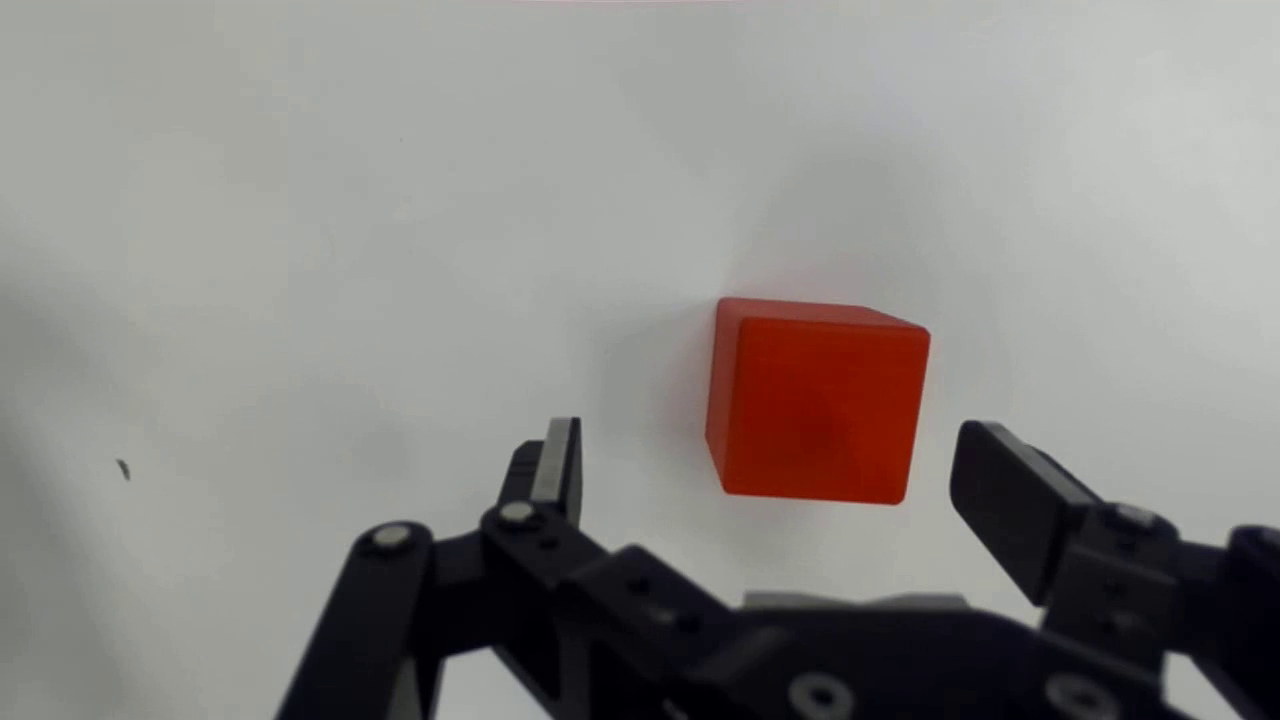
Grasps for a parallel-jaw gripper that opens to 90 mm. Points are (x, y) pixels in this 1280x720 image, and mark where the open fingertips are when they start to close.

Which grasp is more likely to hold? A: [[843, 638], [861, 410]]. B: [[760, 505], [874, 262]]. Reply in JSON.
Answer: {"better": "B", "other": "finger_hits_object"}

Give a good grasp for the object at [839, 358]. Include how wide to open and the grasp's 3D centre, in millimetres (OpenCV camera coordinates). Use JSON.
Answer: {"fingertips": [[784, 507], [805, 258]], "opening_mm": 80, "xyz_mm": [51, 9, 212]}

